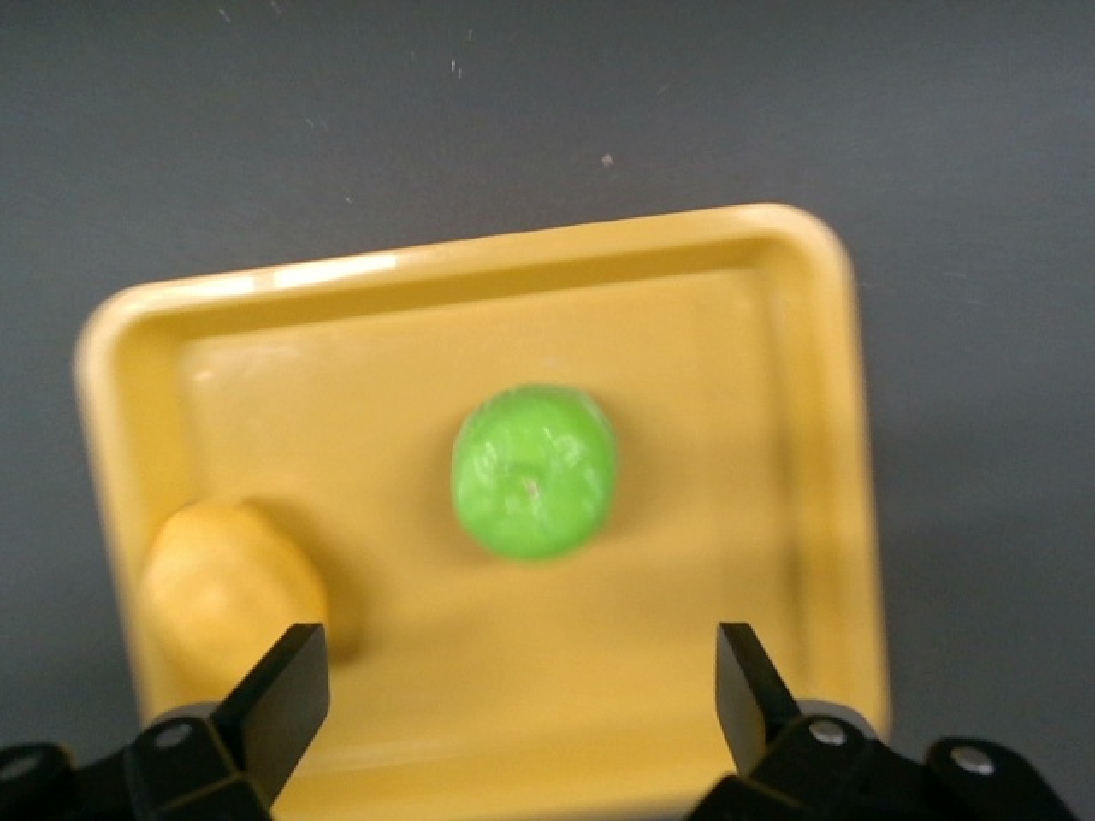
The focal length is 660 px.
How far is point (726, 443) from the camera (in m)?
0.318
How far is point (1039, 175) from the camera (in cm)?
31.1
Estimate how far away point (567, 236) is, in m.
0.289
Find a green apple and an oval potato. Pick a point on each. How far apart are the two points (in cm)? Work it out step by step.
Green apple: at (534, 472), depth ≈ 24.6 cm
Oval potato: at (231, 584), depth ≈ 27.2 cm
Difference across the image ≈ 13.5 cm
Depth difference = 27.2 - 24.6 = 2.6 cm
Distance = √(difference across the image² + depth difference²) = √(13.5² + 2.6²) = 13.7 cm
